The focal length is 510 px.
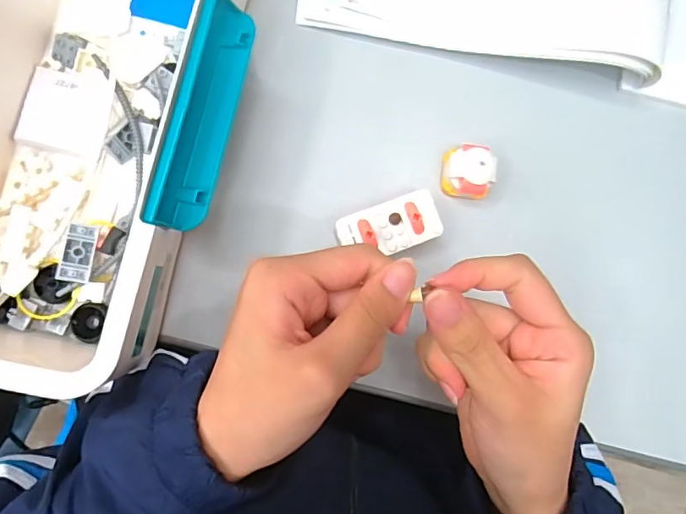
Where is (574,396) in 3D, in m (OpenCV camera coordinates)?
(0.104, 0.063, 0.223)

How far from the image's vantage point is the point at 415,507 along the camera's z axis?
0.939ft

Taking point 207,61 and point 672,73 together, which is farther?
point 672,73

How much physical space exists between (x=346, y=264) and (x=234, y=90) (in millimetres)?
122

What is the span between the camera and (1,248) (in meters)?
0.30

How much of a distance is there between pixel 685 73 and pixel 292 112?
0.29m

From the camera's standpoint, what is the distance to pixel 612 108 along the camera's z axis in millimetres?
367

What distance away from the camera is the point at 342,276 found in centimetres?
21.7

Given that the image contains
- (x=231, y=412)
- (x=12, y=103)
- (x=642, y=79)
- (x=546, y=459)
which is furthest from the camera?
(x=642, y=79)

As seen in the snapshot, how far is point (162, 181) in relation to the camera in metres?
0.26

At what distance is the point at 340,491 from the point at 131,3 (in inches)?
12.23

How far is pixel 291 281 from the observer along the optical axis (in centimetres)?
20.8

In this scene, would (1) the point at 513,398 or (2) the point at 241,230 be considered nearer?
(1) the point at 513,398

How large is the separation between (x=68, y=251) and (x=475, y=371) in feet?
0.73

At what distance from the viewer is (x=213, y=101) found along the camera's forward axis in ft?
0.88

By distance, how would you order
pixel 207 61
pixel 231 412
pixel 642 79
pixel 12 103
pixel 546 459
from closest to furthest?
pixel 231 412 < pixel 546 459 < pixel 207 61 < pixel 12 103 < pixel 642 79

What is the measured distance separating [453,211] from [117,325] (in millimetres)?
215

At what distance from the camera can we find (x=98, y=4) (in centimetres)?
31.6

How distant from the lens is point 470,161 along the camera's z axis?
31.8 centimetres

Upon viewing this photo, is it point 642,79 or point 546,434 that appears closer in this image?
point 546,434

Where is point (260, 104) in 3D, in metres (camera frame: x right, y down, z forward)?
(-0.052, -0.098, 0.331)

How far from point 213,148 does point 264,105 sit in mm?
76

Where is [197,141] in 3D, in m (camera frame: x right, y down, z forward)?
(-0.074, -0.059, 0.265)
